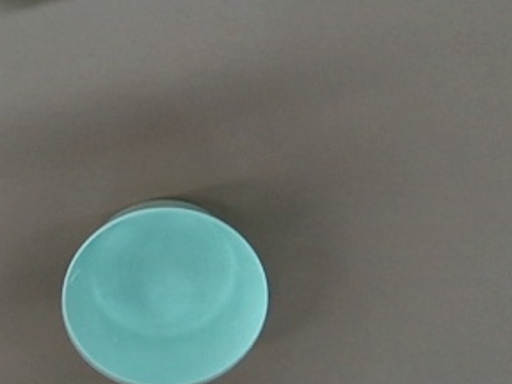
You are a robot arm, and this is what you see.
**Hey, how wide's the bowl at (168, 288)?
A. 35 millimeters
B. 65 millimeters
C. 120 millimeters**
C.

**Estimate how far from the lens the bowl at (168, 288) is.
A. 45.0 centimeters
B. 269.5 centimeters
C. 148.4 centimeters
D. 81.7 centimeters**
A.

